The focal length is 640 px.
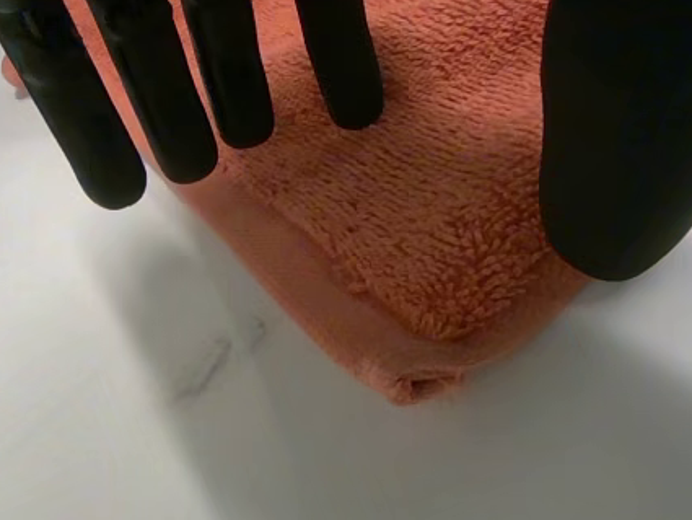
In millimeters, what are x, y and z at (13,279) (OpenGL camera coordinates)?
(-112, -7, -209)

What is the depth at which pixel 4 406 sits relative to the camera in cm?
16.7

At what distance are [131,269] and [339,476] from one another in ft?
0.319

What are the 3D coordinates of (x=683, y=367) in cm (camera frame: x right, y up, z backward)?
(5.2, -1.7, -10.3)

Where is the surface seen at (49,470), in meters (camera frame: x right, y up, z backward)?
(-0.068, -0.049, -0.145)

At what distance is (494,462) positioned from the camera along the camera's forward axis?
0.104m

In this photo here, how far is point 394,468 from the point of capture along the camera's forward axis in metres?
0.110

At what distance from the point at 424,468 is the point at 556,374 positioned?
0.027 metres

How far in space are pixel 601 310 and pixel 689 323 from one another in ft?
0.044

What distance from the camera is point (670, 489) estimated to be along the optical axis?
0.303ft

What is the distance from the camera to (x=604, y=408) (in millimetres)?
103

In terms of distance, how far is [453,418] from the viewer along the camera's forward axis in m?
0.112

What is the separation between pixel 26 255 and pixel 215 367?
11.4cm

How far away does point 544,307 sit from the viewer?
11.9 cm

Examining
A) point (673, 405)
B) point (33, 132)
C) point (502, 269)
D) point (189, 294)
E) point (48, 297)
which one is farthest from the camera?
point (33, 132)

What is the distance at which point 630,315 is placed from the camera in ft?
0.365

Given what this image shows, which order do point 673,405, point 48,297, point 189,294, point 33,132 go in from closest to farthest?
1. point 673,405
2. point 189,294
3. point 48,297
4. point 33,132

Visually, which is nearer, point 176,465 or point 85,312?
point 176,465

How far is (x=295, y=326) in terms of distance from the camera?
139 millimetres

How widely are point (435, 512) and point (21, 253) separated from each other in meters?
0.179

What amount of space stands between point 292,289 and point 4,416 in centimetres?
9.0

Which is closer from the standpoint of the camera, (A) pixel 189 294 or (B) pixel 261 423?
(B) pixel 261 423

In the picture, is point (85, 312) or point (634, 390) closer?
point (634, 390)
